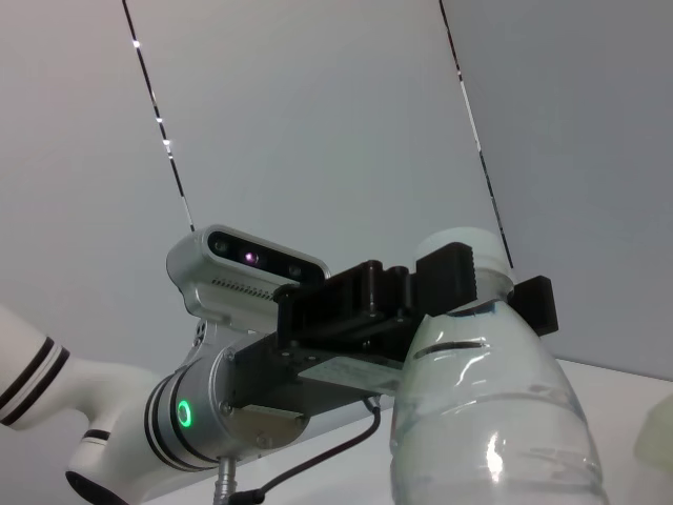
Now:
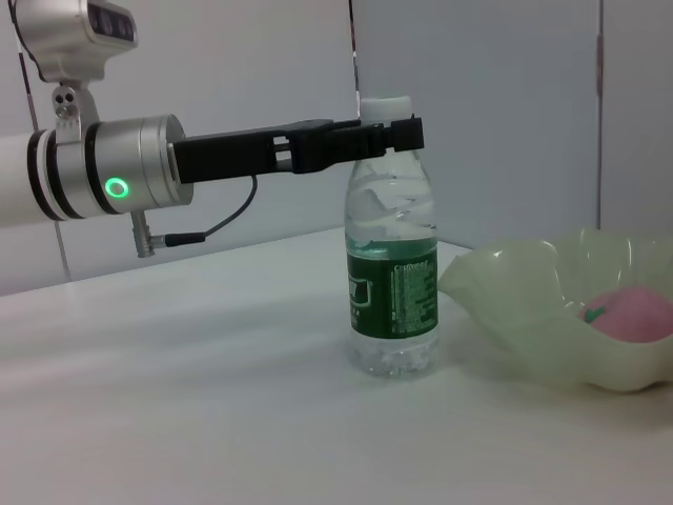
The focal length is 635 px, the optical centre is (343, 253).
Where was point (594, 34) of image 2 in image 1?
out of view
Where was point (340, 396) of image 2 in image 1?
out of view
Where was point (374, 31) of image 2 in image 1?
[508, 171]
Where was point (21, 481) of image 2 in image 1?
out of view
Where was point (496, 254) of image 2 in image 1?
out of view
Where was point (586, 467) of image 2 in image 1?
out of view
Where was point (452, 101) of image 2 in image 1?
[604, 229]
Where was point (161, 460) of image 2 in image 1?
out of view
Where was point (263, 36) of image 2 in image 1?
[403, 198]
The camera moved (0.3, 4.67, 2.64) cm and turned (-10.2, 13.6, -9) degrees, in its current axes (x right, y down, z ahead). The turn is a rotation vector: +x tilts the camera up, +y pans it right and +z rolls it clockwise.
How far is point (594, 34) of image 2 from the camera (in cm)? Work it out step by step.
Same point in image 1: out of view, so can't triangulate
Estimated depth ≈ 52.4 cm
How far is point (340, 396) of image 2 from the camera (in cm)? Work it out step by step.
Same point in image 1: out of view, so can't triangulate
Estimated depth ≈ 41.2 cm
